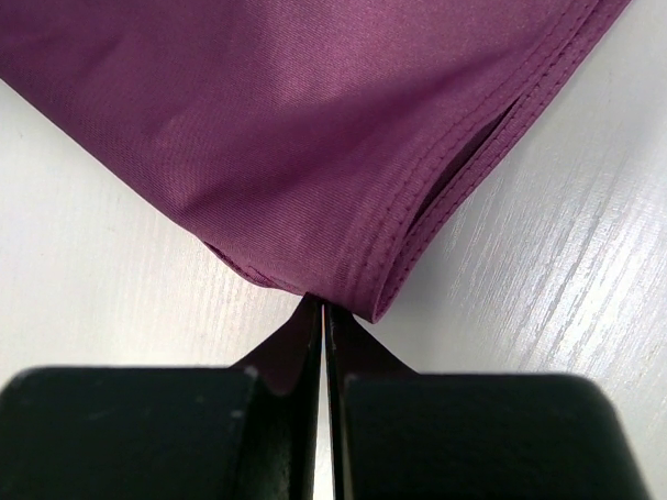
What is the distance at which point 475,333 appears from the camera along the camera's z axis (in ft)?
0.460

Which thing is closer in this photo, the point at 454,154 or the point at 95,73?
the point at 454,154

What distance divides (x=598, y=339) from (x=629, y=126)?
0.203 ft

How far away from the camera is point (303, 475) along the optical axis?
2.58 inches

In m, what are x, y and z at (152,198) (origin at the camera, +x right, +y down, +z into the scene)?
(-0.066, -0.019, 0.156)

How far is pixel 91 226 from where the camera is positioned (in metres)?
0.177

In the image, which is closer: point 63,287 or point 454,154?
point 454,154

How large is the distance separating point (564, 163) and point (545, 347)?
57 mm

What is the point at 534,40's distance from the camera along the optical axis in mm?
119

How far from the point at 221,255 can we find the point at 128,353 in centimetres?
6.9

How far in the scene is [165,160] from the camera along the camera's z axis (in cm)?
15.2

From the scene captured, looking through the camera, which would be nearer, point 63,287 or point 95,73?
point 95,73

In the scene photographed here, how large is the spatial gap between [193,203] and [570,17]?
127mm

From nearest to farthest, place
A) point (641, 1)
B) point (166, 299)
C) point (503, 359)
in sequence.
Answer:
point (641, 1) → point (503, 359) → point (166, 299)

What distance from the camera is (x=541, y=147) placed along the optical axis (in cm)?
12.4

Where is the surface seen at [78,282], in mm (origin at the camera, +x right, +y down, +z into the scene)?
(-111, 14, 185)

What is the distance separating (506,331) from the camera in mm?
137

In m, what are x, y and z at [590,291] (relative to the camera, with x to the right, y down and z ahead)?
(0.077, 0.012, 0.128)

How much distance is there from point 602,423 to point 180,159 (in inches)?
5.79

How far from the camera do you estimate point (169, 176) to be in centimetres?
15.1

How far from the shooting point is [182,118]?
0.152 meters

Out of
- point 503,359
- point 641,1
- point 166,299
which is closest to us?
point 641,1

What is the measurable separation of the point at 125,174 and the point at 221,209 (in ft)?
0.137
